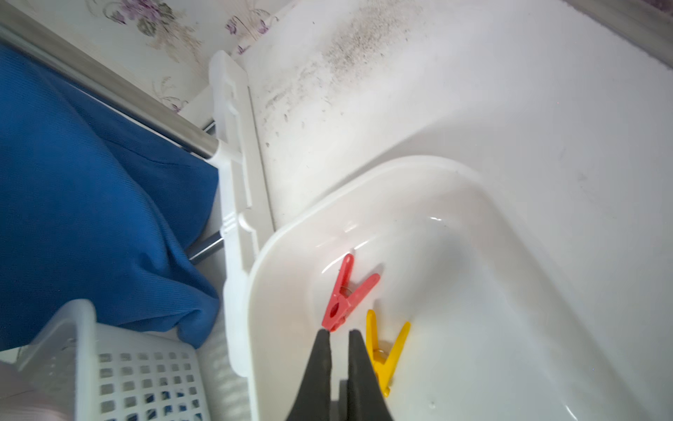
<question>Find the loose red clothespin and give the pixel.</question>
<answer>(348, 295)</answer>
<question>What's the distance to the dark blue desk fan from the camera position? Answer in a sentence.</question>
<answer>This image doesn't seem to have a dark blue desk fan in it.</answer>
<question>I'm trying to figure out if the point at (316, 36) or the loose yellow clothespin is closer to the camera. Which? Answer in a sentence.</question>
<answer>The loose yellow clothespin is closer to the camera.</answer>
